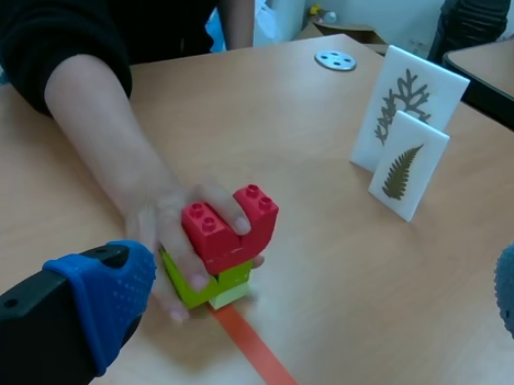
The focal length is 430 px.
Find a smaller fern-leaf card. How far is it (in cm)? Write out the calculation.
Location: (399, 176)
Opposite edges: (391, 196), (408, 149)
Span in pixels = √((408 − 391)² + (196 − 149)²) = 50 px
True span ≈ 5.7 cm
Distance = focal length × true span / span in pixels = 430 × 5.7 / 50 = 49.0 cm
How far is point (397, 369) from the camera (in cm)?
35.5
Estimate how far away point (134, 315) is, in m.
0.10
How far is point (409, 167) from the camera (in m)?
0.46
